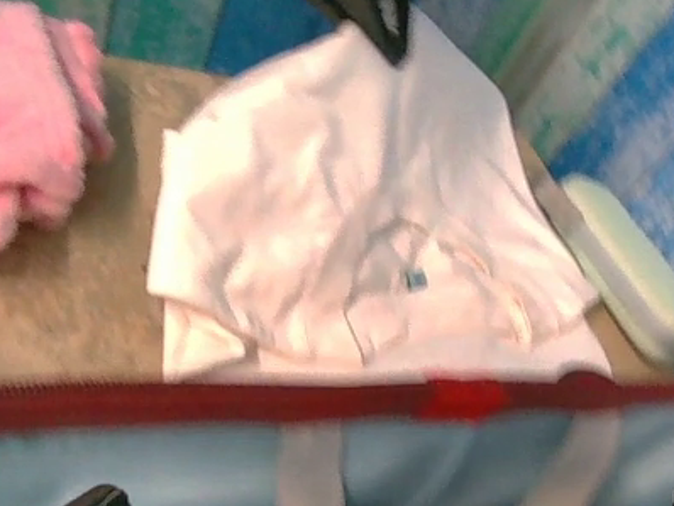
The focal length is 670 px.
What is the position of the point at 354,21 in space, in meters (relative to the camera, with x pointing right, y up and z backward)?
(0.010, 0.124, -0.362)

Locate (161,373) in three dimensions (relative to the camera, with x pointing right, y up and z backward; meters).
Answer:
(-0.086, -0.060, -0.333)

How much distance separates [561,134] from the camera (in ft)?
2.13

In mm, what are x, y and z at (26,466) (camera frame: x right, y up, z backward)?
(-86, -60, -187)

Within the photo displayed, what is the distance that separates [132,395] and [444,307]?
27.4 cm

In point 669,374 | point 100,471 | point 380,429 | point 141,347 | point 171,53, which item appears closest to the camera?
point 100,471

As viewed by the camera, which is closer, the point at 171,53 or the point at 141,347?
the point at 141,347

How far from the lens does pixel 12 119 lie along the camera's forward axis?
34.2cm

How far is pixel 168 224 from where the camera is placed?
37.5 cm

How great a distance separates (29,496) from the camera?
190 mm

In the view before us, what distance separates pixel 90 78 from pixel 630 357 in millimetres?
415

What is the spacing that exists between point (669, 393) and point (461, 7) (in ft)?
1.45

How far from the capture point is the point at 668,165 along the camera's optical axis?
545mm

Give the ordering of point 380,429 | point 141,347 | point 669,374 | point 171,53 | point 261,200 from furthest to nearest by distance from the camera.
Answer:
point 171,53 > point 669,374 > point 261,200 > point 141,347 > point 380,429

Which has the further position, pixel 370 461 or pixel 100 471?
pixel 370 461

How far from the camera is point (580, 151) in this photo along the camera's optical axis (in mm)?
627

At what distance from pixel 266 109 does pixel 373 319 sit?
0.14m

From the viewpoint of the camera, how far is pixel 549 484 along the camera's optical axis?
0.28m

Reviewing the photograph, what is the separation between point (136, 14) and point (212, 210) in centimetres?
24.7

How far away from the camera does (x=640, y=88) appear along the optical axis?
574 millimetres

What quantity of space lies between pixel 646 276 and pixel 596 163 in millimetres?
158

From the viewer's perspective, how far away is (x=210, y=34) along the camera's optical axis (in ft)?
1.89

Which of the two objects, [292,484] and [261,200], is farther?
[261,200]
